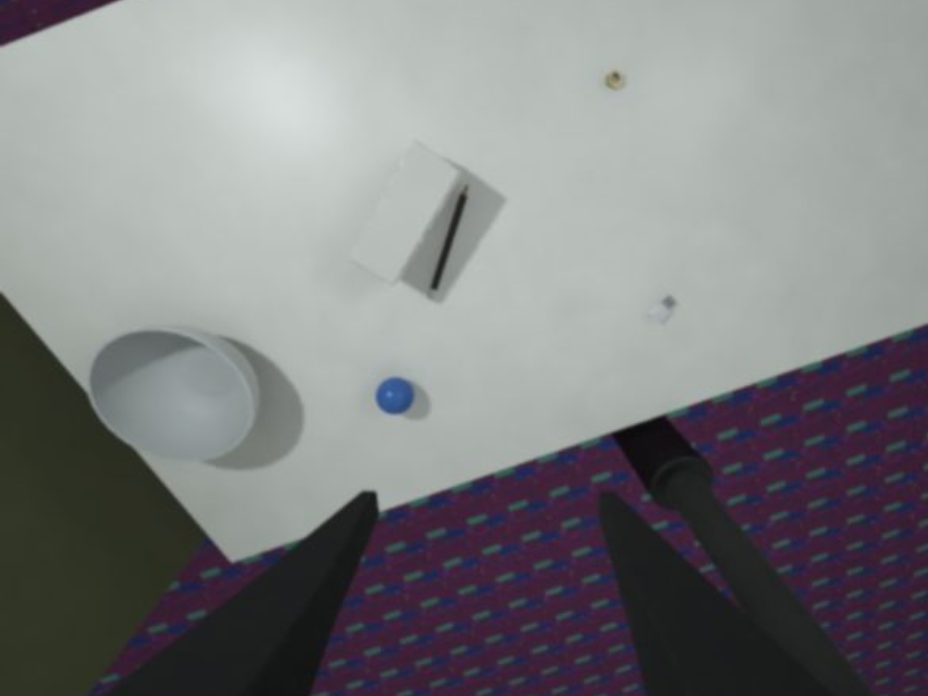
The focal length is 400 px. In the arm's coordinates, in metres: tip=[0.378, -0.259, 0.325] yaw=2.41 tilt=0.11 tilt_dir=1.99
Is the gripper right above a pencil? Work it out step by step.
Pencil: pixel (448, 243)
Where the gripper would land: (472, 301)
Error right in the image ≈ -0.023 m
Error up in the image ≈ 0.063 m
Image right, in the arm's axes = (cos(yaw), sin(yaw)) = (cos(2.41), sin(2.41)) = (-0.744, 0.668)
Image up, in the arm's axes = (-sin(yaw), cos(yaw)) = (-0.668, -0.744)
Move = error right × image right + error up × image up = -0.023 × (-0.744, 0.668) + 0.063 × (-0.668, -0.744) = (-0.025, -0.062) m
Goal = tip + move = (0.378, -0.259) + (-0.025, -0.062) = (0.353, -0.321) m
Length of the move = √((-0.025)² + (-0.062)²) = 0.067 m
Lined up (within 0.02 m)? 0.067 ≥ 0.02, so no
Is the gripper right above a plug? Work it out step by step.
Plug: pixel (662, 308)
Where the gripper would land: (472, 301)
Error right in the image ≈ 0.216 m
Error up in the image ≈ -0.012 m
Image right, in the arm's axes = (cos(yaw), sin(yaw)) = (cos(2.41), sin(2.41)) = (-0.744, 0.668)
Image up, in the arm's axes = (-sin(yaw), cos(yaw)) = (-0.668, -0.744)
Move = error right × image right + error up × image up = 0.216 × (-0.744, 0.668) + (-0.012) × (-0.668, -0.744) = (-0.153, 0.153) m
Goal = tip + move = (0.378, -0.259) + (-0.153, 0.153) = (0.225, -0.106) m
Length of the move = √((-0.153)² + 0.153²) = 0.216 m
Lined up (within 0.02 m)? 0.216 ≥ 0.02, so no
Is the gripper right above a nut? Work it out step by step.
Nut: pixel (617, 75)
Where the gripper would land: (472, 301)
Error right in the image ≈ 0.142 m
Error up in the image ≈ 0.213 m
Image right, in the arm's axes = (cos(yaw), sin(yaw)) = (cos(2.41), sin(2.41)) = (-0.744, 0.668)
Image up, in the arm's axes = (-sin(yaw), cos(yaw)) = (-0.668, -0.744)
Move = error right × image right + error up × image up = 0.142 × (-0.744, 0.668) + 0.213 × (-0.668, -0.744) = (-0.248, -0.064) m
Goal = tip + move = (0.378, -0.259) + (-0.248, -0.064) = (0.130, -0.323) m
Length of the move = √((-0.248)² + (-0.064)²) = 0.256 m
Lined up (within 0.02 m)? 0.256 ≥ 0.02, so no
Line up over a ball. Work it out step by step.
Ball: pixel (395, 395)
Where the gripper would land: (472, 301)
Error right in the image ≈ -0.086 m
Error up in the image ≈ -0.092 m
Image right, in the arm's axes = (cos(yaw), sin(yaw)) = (cos(2.41), sin(2.41)) = (-0.744, 0.668)
Image up, in the arm's axes = (-sin(yaw), cos(yaw)) = (-0.668, -0.744)
Move = error right × image right + error up × image up = -0.086 × (-0.744, 0.668) + (-0.092) × (-0.668, -0.744) = (0.125, 0.011) m
Goal = tip + move = (0.378, -0.259) + (0.125, 0.011) = (0.503, -0.248) m
Length of the move = √(0.125² + 0.011²) = 0.125 m
Already lined up (within 0.02 m)? 0.125 ≥ 0.02, so no
